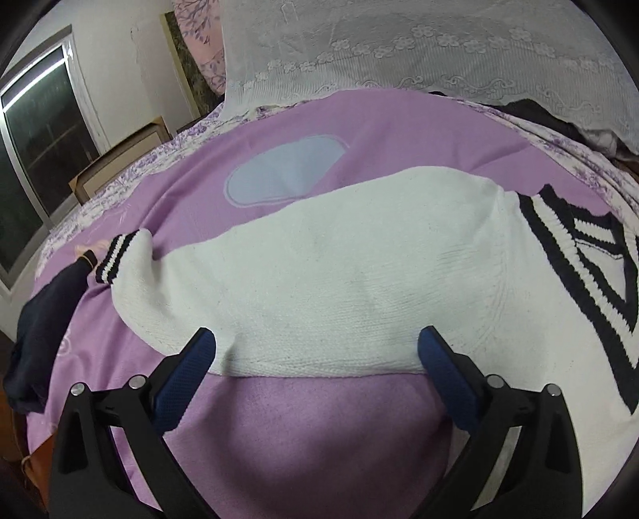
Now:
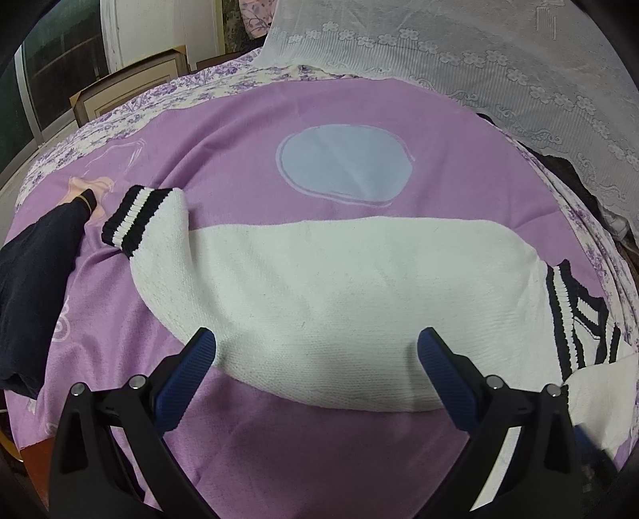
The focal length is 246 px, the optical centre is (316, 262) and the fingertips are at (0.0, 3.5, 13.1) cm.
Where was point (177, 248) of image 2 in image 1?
[140, 269]
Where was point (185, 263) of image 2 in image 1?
[146, 279]
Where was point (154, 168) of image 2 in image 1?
[134, 222]
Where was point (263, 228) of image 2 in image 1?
[206, 242]
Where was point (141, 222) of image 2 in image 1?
[118, 258]
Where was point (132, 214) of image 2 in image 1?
[114, 255]
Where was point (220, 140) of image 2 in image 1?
[181, 187]
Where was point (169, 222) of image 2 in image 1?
[134, 252]
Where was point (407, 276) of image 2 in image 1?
[317, 242]
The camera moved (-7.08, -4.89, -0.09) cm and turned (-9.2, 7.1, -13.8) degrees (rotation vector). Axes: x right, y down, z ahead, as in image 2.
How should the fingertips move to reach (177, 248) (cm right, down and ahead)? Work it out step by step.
Same point in image 1: (140, 269)
Lens distortion: too large to triangulate
Depth ≈ 14.5 cm
Right of the camera ≈ -9.2 cm
Down from the camera ≈ -1.0 cm
Offset = (right, down, depth) - fingertips = (-9.2, -1.0, 14.5) - (0.0, 3.5, 13.1) = (-9.2, -4.5, 1.4) cm
Between the fingers? no
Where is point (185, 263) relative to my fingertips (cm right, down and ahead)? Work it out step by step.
Same point in image 1: (146, 279)
Lens distortion: too large to triangulate
Depth ≈ 14.3 cm
Right of the camera ≈ -8.4 cm
Down from the camera ≈ 0.0 cm
Offset = (right, down, depth) - fingertips = (-8.4, 0.0, 14.3) - (0.0, 3.5, 13.1) = (-8.4, -3.5, 1.2) cm
Between the fingers? no
